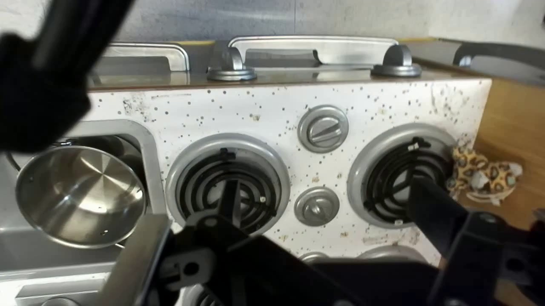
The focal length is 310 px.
**Question:** Looking at this photo, what's the depth of the sink-side burner at (215, 174)?
(a) 31 centimeters
(b) 16 centimeters
**Answer:** (a) 31 centimeters

**Question:** Does the wooden side panel at (512, 123) fall at a range of less than 40 centimeters from the camera?
(a) Yes
(b) No
**Answer:** (a) Yes

**Question:** The sink at (155, 182) is how far from the camera?
(a) 22 centimeters
(b) 31 centimeters
**Answer:** (b) 31 centimeters

